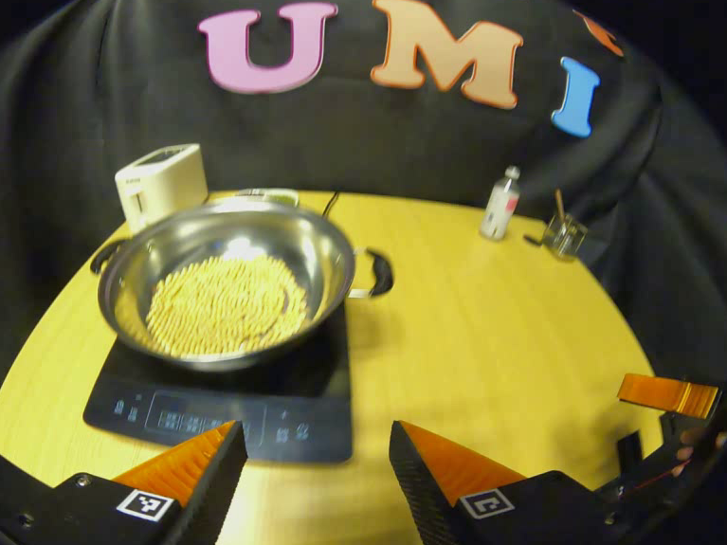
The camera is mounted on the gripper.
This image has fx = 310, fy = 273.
Query: Camera distance of the pot at 227,284, in cm?
Result: Around 34.7 cm.
Query: What distance is the induction cooktop at 225,403 from the camera at, in cm?
Result: The camera is 23.7 cm from the induction cooktop at 225,403.
Query: Give the depth of pixel 377,396 relative to the camera. In cm, please.
Result: It's 29.7 cm away.
Query: Depth reading at pixel 181,345, in cm?
Result: It's 26.6 cm away.
Query: How far is pixel 278,430 from me, looking through this camera, in cm?
Result: It's 22.6 cm away.
Query: Could you check if pixel 92,222 is closer to the camera than 42 cm? True or false?
Result: False
